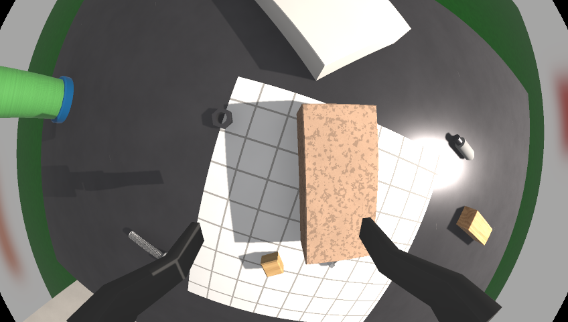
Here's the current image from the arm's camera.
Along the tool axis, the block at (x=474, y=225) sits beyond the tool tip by 6.6 centimeters.
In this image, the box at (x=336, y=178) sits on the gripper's right.
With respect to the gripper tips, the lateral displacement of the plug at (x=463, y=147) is 25.8 centimeters to the right.
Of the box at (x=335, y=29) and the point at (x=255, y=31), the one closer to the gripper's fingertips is the box at (x=335, y=29).
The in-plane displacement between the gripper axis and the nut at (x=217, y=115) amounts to 6.5 centimeters to the left and 5.5 centimeters up.
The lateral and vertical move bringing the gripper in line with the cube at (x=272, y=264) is 0.9 centimeters to the left and 10.0 centimeters down.
